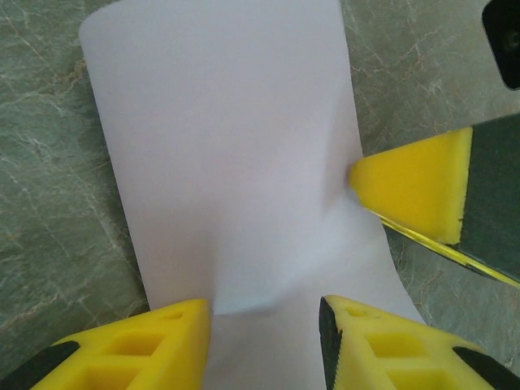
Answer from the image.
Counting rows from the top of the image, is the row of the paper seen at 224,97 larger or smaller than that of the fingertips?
The row number is smaller for the paper seen at 224,97.
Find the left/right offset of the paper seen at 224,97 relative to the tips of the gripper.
Roughly 0.5 in left.
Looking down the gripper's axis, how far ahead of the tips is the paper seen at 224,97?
1.6 in along the approach axis.
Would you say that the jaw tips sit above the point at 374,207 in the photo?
No.
